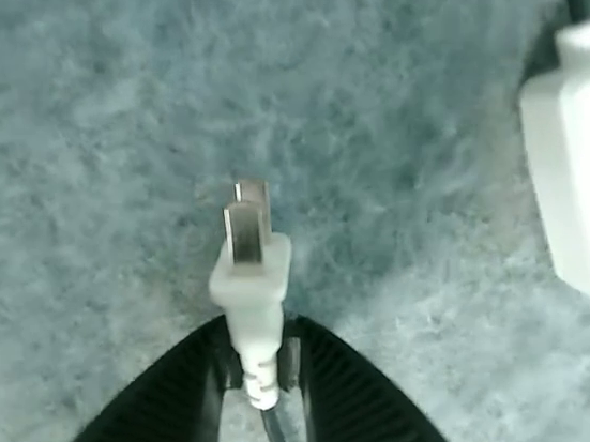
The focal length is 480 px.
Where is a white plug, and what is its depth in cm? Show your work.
Location: (250, 277)
Edges: (209, 290), (284, 297)
Apparent size = sqrt((284 - 209)^2 + (297 - 290)^2) = 75 px
Real size ≈ 1.5 cm
Depth = focal length * real size / apparent size = 480 * 1.5 / 75 = 9.6 cm
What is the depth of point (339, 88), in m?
0.108
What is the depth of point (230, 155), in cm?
11.2
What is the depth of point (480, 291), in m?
0.128
